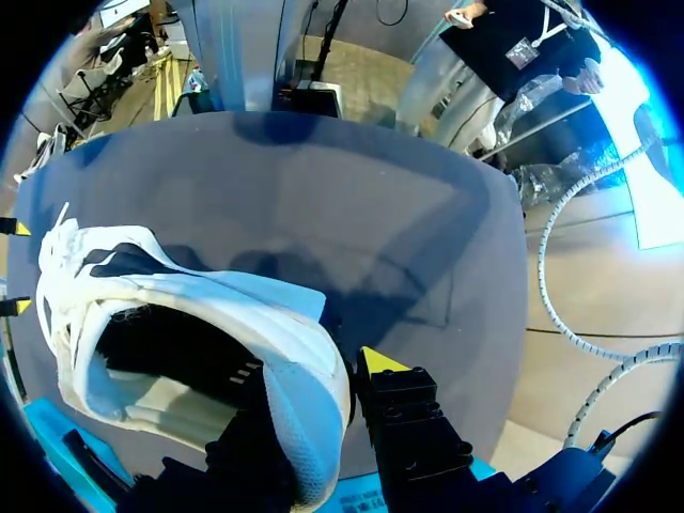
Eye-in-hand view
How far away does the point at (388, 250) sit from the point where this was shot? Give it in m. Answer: Around 0.328m.
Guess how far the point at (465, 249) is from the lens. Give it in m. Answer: Around 0.373m.
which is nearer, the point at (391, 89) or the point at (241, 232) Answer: The point at (241, 232).
